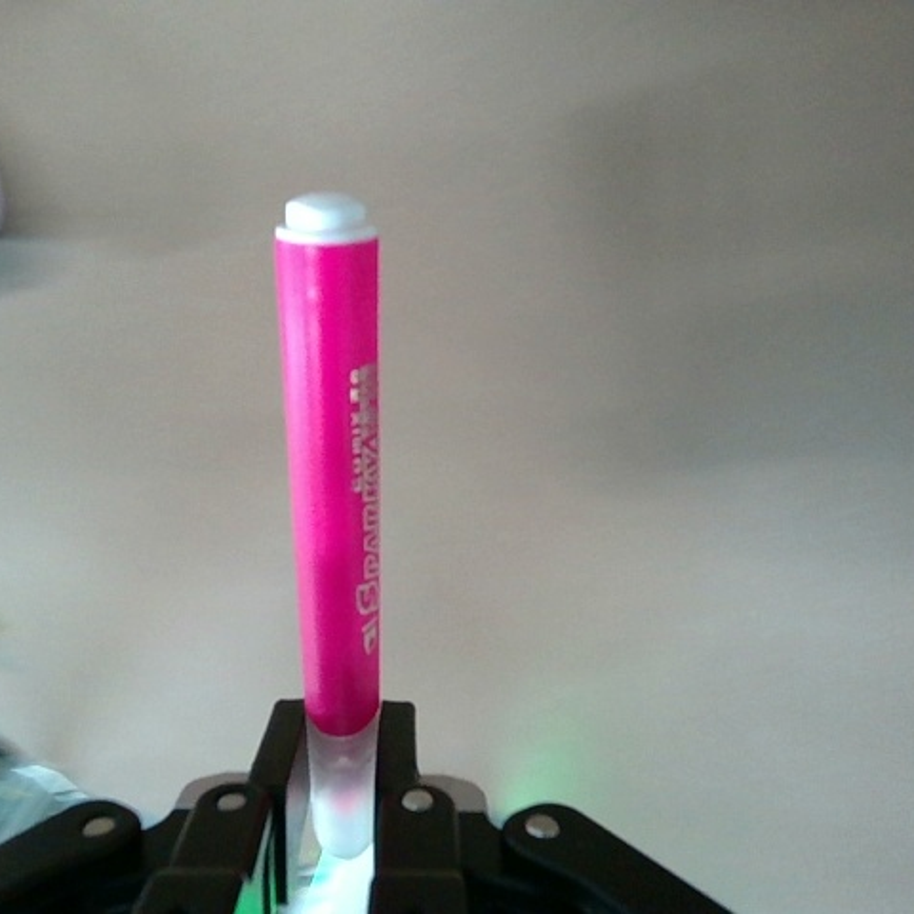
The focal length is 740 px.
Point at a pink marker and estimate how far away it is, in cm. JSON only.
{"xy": [326, 246], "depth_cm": 9.8}
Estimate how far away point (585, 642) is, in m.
0.344
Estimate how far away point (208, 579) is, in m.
0.442
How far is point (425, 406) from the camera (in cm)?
28.2
